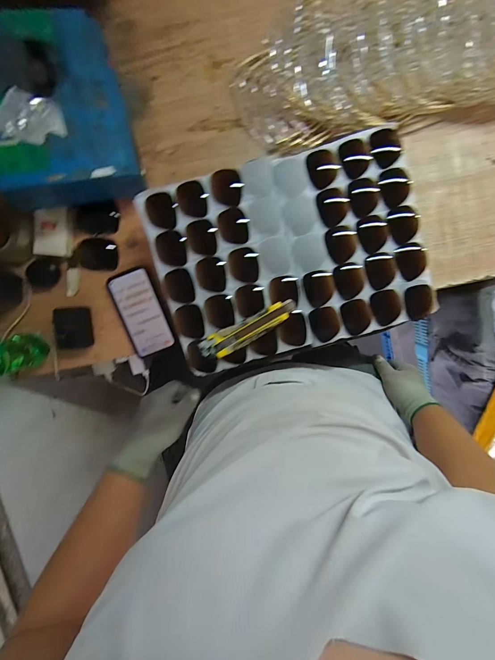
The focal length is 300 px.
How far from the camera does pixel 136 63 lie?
51.0 centimetres

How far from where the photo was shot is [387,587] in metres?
0.184

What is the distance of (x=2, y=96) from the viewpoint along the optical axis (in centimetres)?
40.6

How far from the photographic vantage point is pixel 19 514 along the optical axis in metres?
0.551

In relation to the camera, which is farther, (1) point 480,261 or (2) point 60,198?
(1) point 480,261

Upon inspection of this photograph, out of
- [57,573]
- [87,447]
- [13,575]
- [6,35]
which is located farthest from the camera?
[87,447]

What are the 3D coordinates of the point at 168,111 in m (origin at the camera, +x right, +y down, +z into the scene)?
(-0.139, -0.386, 0.527)

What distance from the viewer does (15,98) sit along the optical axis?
1.347 ft

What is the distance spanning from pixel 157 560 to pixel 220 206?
17.07 inches

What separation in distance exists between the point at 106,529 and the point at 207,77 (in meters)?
0.713

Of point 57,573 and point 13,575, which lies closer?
point 57,573

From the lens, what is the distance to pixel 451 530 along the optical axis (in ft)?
0.703

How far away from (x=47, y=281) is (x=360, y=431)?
586mm

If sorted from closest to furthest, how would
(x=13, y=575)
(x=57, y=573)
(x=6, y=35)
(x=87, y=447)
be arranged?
(x=57, y=573) < (x=6, y=35) < (x=13, y=575) < (x=87, y=447)

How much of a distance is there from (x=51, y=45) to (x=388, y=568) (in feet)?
2.323

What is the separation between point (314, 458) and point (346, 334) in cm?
24.3

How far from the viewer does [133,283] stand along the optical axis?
556 mm

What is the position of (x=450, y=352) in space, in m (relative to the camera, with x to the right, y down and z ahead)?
(0.491, 0.056, 0.721)

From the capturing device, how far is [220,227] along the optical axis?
45.7 cm

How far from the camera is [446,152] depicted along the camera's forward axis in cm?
54.0

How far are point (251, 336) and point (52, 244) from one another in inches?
15.56

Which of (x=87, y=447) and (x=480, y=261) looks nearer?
(x=480, y=261)

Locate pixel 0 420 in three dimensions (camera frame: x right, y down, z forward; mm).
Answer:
(-457, 167, 553)
